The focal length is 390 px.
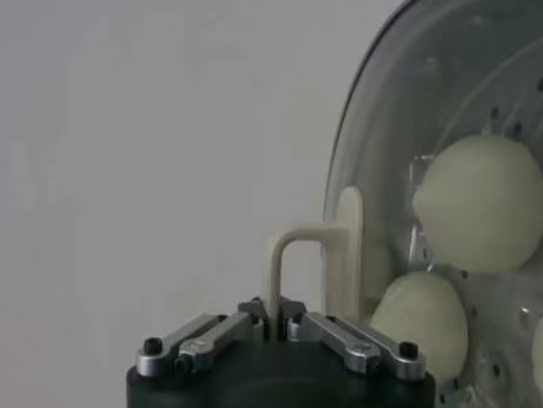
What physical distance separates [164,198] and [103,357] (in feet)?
0.723

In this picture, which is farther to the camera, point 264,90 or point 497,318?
point 264,90

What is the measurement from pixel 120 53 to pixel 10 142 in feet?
0.580

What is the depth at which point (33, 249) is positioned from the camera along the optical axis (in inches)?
18.66

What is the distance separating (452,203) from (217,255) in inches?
13.74

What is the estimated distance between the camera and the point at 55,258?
0.478m

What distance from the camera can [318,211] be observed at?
507mm

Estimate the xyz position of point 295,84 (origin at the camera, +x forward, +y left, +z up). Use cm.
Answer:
(49.6, -2.9, 15.2)

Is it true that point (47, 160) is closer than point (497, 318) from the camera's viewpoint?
No

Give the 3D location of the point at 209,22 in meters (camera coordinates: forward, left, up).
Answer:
(0.487, 0.080, 0.228)

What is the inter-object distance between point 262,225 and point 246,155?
9.3 cm

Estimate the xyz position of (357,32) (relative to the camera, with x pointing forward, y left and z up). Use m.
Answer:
(0.503, -0.109, 0.219)

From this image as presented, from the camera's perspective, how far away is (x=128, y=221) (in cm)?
48.6

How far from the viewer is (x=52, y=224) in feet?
1.564

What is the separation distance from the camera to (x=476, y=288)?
0.263 m

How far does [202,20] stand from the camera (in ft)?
1.595

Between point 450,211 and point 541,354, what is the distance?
0.078 meters

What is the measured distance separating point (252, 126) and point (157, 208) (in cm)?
16.0

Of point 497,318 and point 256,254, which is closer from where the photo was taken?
point 497,318

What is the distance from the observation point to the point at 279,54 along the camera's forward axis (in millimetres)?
495

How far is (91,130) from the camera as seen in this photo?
47.8cm
